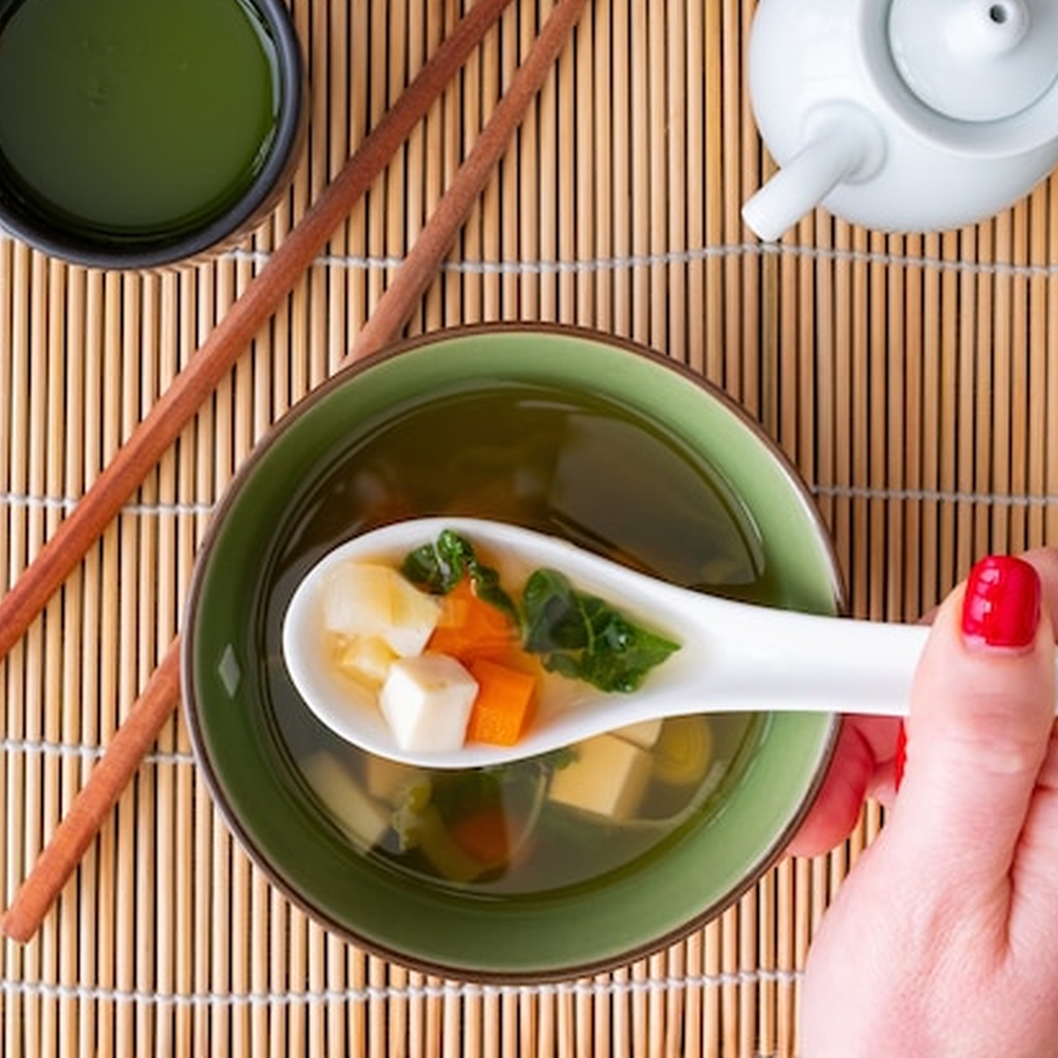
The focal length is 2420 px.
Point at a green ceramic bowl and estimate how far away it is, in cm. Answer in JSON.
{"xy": [549, 477], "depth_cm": 43.9}
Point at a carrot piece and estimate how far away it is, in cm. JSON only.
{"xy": [472, 629], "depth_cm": 43.0}
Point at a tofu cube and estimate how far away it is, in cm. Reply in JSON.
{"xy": [379, 606], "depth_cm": 42.2}
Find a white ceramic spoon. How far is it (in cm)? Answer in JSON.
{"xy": [670, 688], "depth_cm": 42.3}
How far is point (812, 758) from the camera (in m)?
0.419
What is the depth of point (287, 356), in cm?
45.9
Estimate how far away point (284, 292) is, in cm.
45.4
